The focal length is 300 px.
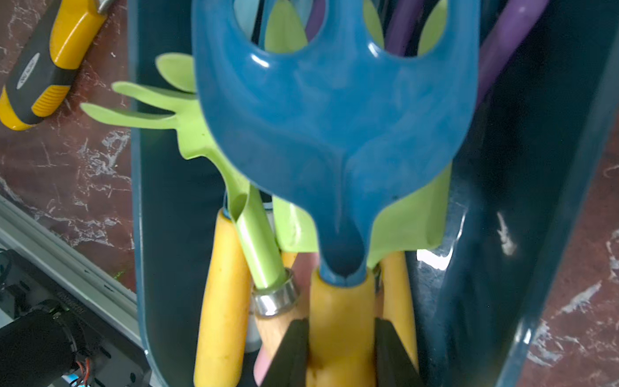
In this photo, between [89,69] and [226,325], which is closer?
[226,325]

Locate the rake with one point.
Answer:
(334, 110)

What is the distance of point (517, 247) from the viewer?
9.7 centimetres

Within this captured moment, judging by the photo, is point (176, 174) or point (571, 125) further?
point (176, 174)

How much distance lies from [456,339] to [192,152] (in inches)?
5.98

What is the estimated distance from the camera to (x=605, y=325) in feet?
0.453

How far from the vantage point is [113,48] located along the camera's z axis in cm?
21.9

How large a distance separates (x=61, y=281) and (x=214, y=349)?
0.822ft

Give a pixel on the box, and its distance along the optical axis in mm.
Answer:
[541,180], 86 mm

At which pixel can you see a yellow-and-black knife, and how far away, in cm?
(55, 46), 21.4 cm

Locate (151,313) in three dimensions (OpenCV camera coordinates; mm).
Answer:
(-80, 56, 168)

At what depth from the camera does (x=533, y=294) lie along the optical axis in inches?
3.36

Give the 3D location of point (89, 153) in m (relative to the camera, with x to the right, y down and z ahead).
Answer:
(-0.177, -0.032, 0.259)

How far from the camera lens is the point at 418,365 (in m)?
0.176

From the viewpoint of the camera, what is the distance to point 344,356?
0.240 feet

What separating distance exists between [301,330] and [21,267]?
370 mm

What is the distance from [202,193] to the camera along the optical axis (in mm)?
172

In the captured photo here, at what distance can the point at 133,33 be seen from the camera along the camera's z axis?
121 millimetres

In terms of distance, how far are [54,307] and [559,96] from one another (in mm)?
406
